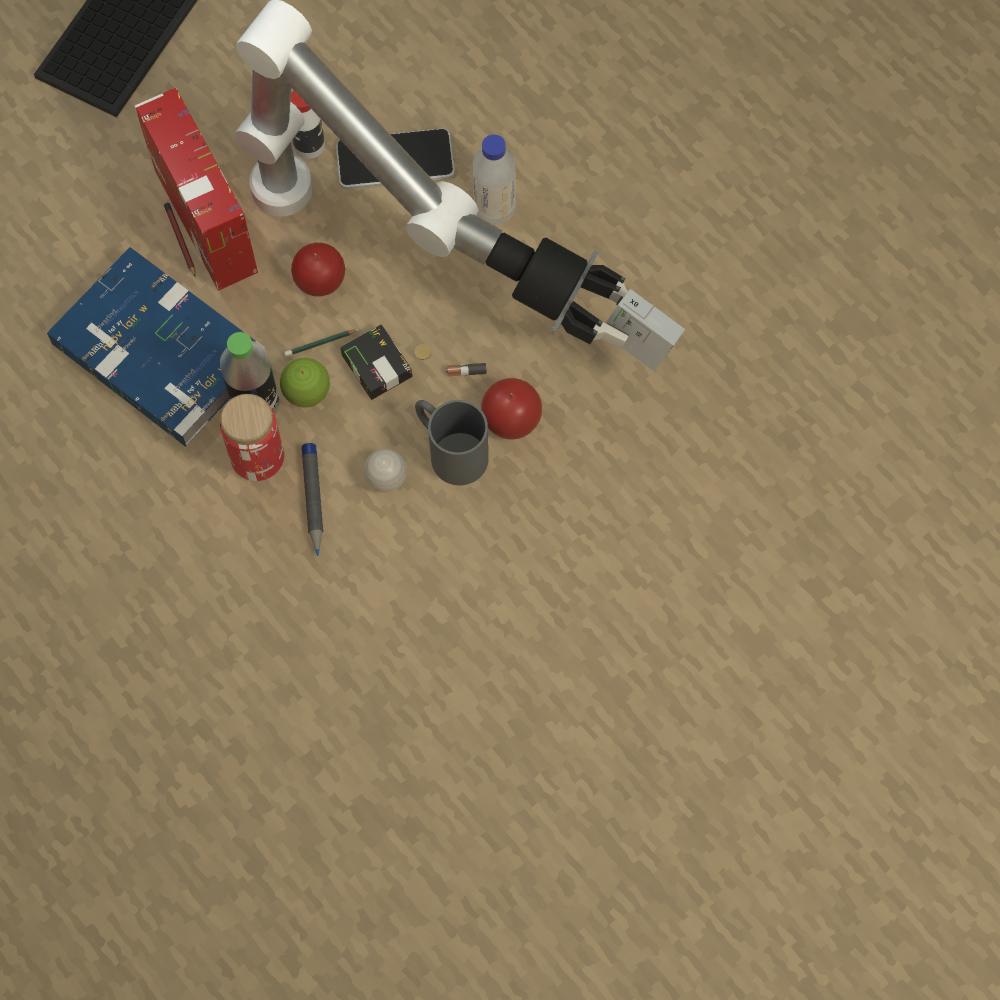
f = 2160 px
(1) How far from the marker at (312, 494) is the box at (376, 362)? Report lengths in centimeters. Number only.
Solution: 19
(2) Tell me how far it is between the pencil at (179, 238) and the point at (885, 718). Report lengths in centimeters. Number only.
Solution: 110
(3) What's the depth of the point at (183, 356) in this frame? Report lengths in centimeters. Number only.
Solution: 275
